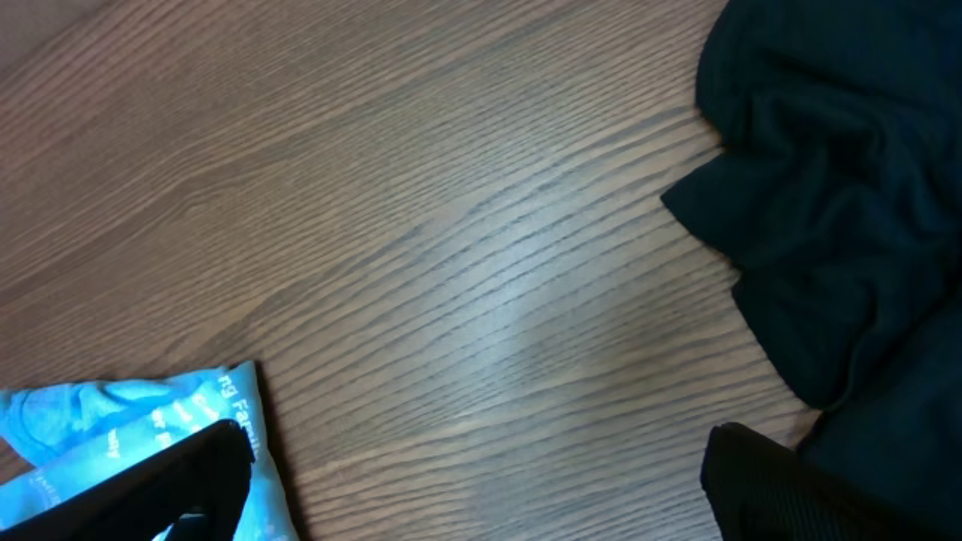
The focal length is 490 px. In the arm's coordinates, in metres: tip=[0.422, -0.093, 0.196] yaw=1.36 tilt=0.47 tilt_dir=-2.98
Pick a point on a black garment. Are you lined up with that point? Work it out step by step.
Black garment: at (822, 202)
Going straight down, the gripper lands at: (539, 328)
Error right in the image ≈ 0.145 m
Error up in the image ≈ 0.070 m
Image right, in the arm's axes = (cos(yaw), sin(yaw)) = (cos(1.36), sin(1.36)) = (0.209, 0.978)
Image up, in the arm's axes = (-sin(yaw), cos(yaw)) = (-0.978, 0.209)
Move = error right × image right + error up × image up = 0.145 × (0.209, 0.978) + 0.070 × (-0.978, 0.209) = (-0.038, 0.156) m
New position = tip + move = (0.422, -0.093) + (-0.038, 0.156) = (0.384, 0.063) m
Length of the move = √((-0.038)² + 0.156²) = 0.161 m
Lined up (within 0.02 m)? 0.161 ≥ 0.02, so no
